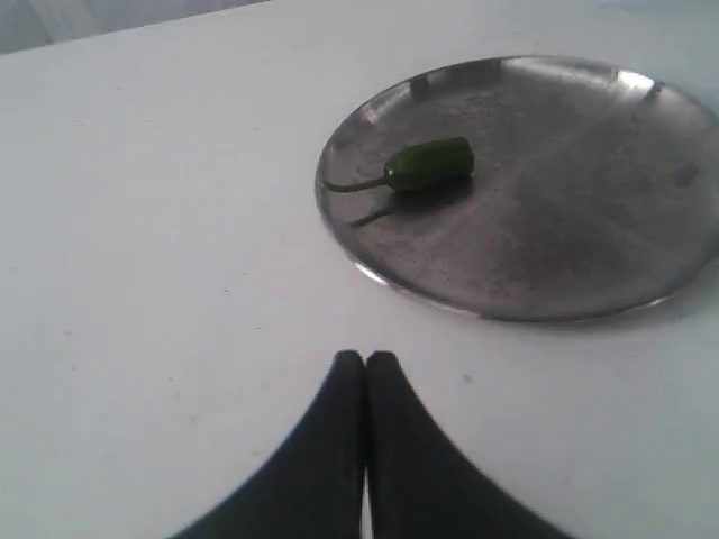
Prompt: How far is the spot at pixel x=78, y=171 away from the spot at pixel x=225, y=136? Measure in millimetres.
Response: 112 mm

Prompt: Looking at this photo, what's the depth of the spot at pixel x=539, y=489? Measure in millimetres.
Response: 211 mm

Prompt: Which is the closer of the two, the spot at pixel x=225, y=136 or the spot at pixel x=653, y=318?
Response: The spot at pixel x=653, y=318

